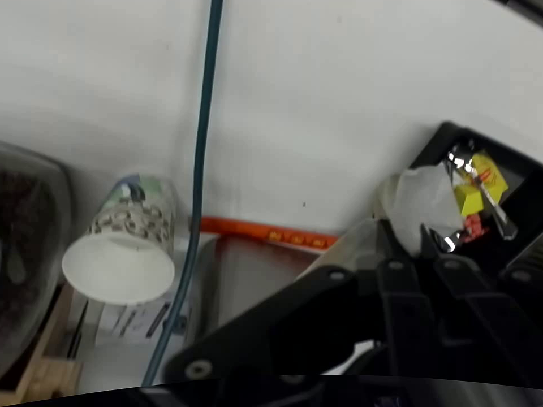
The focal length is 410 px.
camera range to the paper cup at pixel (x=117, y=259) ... 362 mm
